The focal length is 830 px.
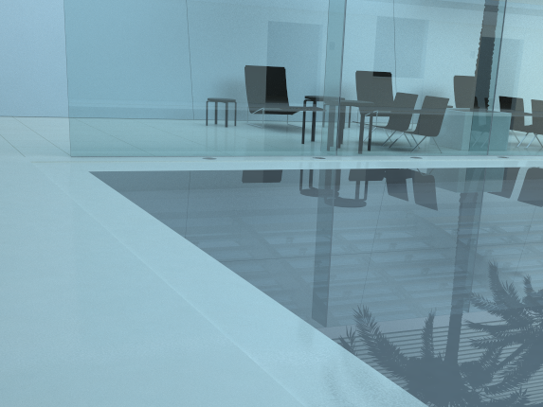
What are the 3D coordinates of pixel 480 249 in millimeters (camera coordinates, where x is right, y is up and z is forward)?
(1783, -387, 6993)

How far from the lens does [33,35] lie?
55.4ft

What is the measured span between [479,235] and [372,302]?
8.68 ft

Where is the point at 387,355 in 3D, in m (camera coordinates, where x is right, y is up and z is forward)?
(0.61, -0.80, 4.31)

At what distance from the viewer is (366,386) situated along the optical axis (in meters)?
3.84

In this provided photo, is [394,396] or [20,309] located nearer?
[394,396]

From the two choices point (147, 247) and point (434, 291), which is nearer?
point (434, 291)

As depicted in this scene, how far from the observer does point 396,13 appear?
42.0ft

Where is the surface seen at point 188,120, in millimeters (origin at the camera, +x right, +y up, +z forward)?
(-1136, 1103, 11800)

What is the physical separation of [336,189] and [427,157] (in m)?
3.83

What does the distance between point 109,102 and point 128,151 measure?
68 cm

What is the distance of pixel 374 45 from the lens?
1274 centimetres

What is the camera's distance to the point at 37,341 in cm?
420

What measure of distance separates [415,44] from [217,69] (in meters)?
3.20

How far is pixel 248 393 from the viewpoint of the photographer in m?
3.62

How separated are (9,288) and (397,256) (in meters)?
2.99

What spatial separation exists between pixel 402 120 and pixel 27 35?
7861 mm

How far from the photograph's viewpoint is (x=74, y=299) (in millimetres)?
4941

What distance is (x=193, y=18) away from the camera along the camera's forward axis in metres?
11.6

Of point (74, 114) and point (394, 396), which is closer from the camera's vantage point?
point (394, 396)

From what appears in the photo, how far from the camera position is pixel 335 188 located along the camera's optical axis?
32.6 ft

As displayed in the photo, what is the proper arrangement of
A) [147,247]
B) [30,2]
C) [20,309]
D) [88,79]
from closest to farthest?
[20,309] < [147,247] < [88,79] < [30,2]

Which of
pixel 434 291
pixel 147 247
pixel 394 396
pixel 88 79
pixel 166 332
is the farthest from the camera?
pixel 88 79
